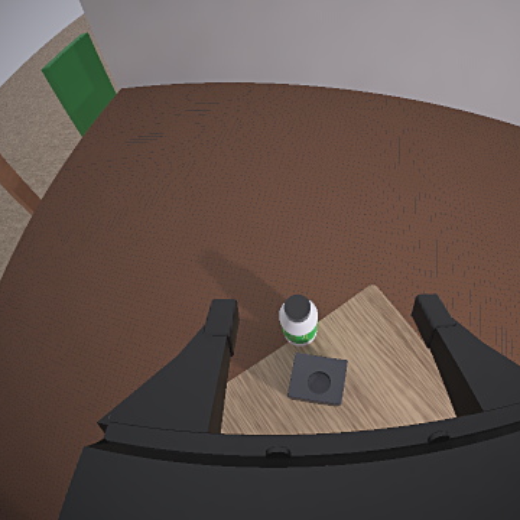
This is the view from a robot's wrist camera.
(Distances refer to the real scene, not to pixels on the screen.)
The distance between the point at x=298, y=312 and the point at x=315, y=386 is 90 mm.
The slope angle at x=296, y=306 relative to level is 0°.
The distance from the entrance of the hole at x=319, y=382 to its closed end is 13 mm.
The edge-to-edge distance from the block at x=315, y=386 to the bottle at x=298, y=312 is 22 mm.
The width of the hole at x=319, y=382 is 26 mm.
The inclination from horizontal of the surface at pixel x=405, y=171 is 0°.
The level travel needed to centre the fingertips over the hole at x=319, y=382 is 3 mm.
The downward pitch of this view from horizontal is 61°.
